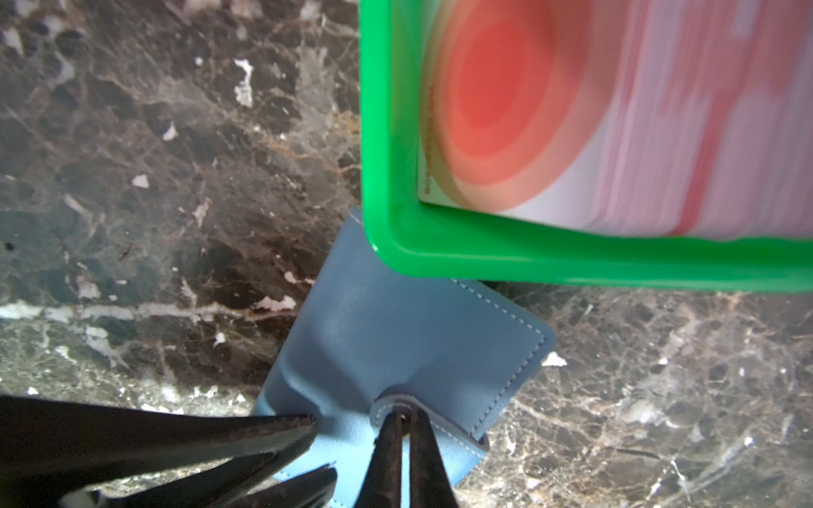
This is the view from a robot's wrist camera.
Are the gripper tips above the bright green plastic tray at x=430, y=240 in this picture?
no
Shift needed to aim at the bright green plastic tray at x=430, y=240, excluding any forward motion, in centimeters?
right 0.6 centimetres, up 6.3 centimetres
